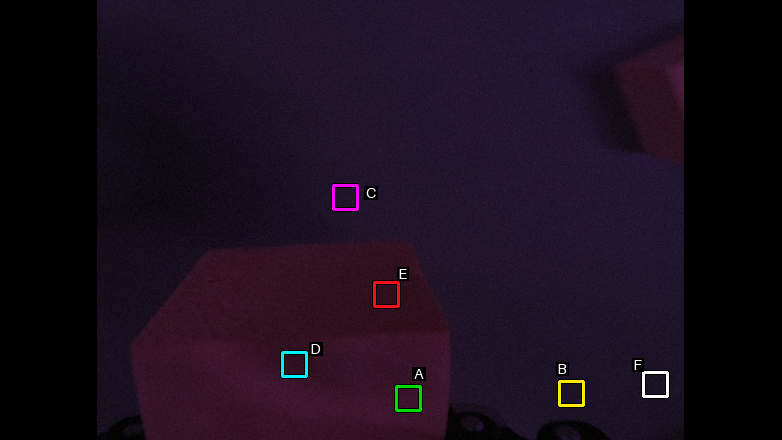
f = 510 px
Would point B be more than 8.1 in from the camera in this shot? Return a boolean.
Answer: True
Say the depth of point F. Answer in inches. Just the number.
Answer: 14.9
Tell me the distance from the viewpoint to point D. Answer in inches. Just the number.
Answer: 3.7
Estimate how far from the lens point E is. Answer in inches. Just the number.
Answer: 4.5
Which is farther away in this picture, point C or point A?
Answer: point C
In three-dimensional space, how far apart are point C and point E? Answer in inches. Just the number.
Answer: 8.8
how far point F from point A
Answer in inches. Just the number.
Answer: 13.4
